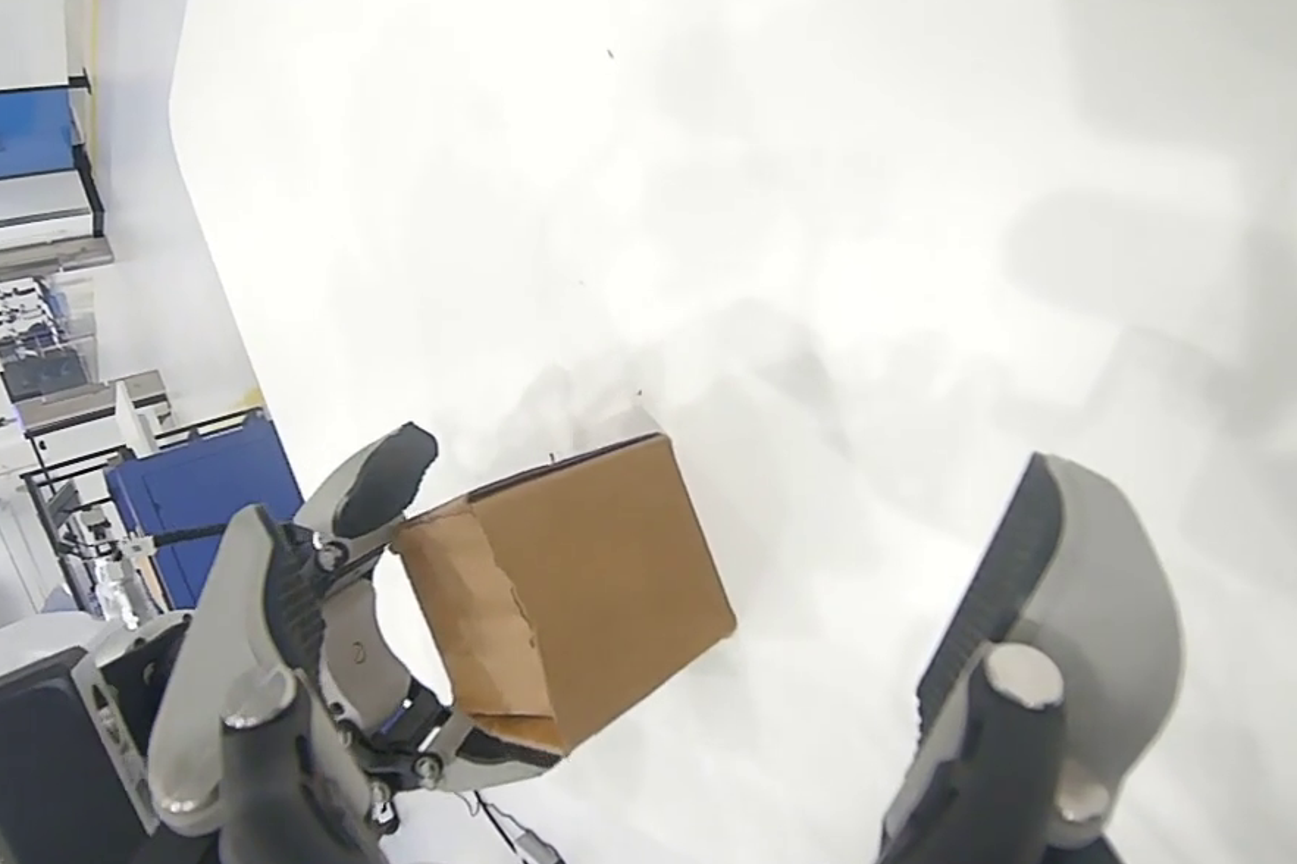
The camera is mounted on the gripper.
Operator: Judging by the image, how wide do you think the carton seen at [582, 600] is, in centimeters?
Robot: Approx. 10.6 cm.
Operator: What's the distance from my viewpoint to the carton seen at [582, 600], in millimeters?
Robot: Approx. 229 mm.
